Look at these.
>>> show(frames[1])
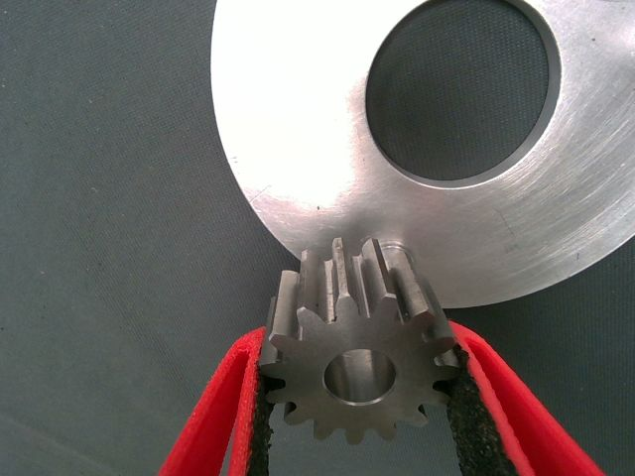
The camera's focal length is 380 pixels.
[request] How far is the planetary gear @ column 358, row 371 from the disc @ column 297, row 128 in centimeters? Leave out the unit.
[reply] 6.7
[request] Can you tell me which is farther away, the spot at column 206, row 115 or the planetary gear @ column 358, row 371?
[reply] spot at column 206, row 115
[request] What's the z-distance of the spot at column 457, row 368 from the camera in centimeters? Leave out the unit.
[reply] 7.8
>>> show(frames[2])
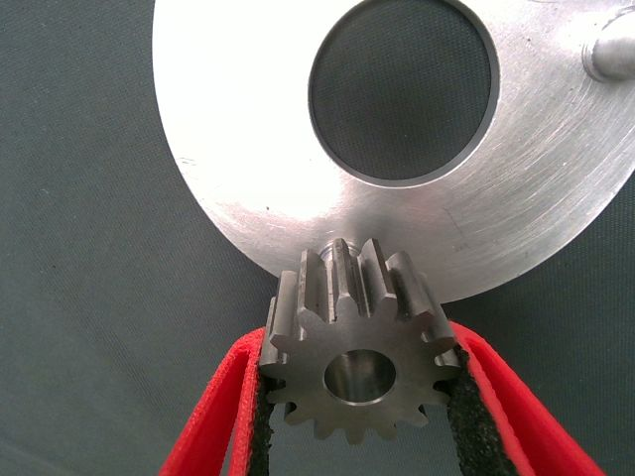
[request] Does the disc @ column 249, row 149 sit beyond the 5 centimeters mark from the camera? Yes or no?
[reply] Yes
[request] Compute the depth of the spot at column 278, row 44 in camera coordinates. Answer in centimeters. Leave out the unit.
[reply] 9.9
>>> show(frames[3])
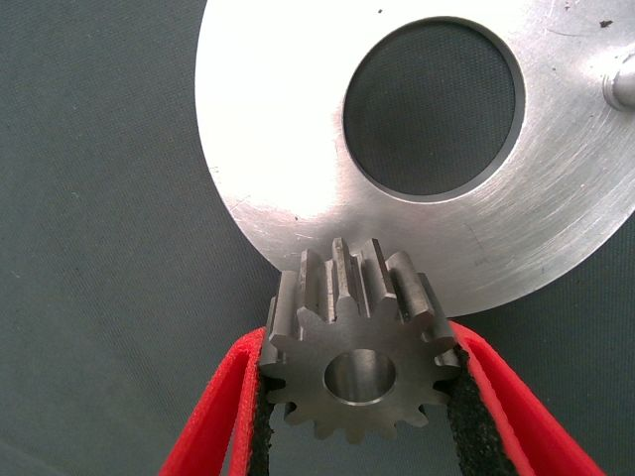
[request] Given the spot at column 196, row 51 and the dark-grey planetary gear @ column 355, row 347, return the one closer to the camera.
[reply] dark-grey planetary gear @ column 355, row 347
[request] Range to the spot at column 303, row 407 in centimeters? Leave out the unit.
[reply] 8.3
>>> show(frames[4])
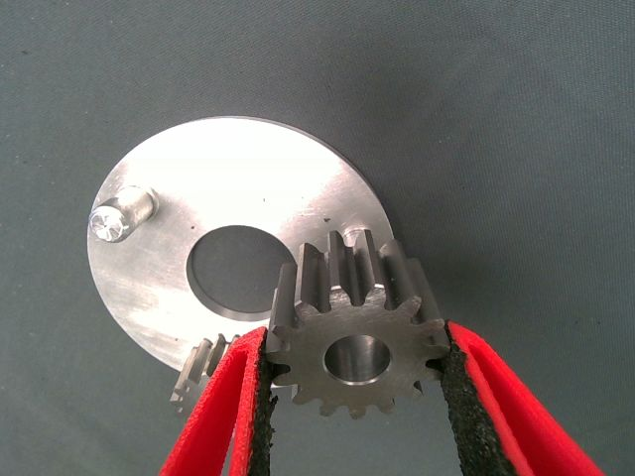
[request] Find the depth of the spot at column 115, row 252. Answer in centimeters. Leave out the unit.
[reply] 16.4
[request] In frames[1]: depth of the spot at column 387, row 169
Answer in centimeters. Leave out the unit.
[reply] 11.1
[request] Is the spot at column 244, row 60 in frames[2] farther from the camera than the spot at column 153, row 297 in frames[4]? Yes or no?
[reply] No
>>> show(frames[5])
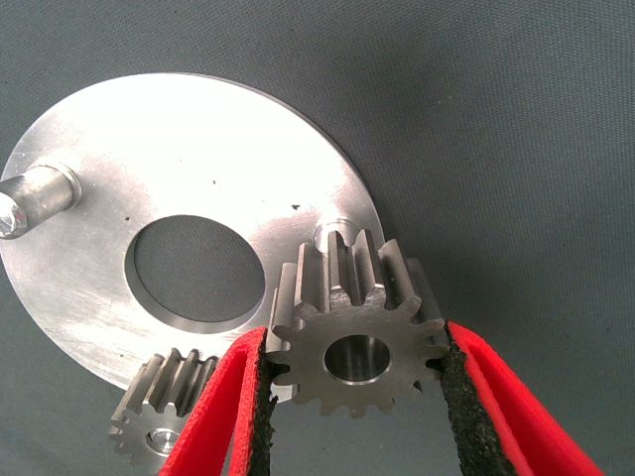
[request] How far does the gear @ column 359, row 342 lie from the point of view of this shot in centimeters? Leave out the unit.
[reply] 9.3
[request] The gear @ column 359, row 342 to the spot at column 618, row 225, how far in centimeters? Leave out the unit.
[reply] 10.6
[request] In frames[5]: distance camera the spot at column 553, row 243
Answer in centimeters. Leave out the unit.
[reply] 13.5
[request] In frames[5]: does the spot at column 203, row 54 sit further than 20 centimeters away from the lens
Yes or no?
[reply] No
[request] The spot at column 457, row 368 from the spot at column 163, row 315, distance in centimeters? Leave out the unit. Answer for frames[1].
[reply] 11.7
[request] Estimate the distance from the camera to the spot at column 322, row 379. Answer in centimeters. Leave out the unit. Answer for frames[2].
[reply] 7.9
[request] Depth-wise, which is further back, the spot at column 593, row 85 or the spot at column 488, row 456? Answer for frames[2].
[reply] spot at column 593, row 85
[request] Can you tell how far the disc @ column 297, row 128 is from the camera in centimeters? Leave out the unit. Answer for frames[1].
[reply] 10.9
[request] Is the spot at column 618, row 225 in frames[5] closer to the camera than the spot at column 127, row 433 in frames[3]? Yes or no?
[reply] Yes
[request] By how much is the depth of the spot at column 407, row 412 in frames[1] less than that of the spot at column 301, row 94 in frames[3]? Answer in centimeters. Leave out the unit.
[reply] 2.4
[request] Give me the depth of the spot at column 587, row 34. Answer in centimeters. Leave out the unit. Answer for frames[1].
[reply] 9.3
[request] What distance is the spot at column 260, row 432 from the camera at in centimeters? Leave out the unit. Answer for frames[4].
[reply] 6.8
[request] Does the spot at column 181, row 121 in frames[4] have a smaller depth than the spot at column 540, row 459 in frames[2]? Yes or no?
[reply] No
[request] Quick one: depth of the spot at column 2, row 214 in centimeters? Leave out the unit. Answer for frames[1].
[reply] 13.8
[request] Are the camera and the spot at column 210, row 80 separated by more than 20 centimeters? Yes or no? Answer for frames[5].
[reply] No
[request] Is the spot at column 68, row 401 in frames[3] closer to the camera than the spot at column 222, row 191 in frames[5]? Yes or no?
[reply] No
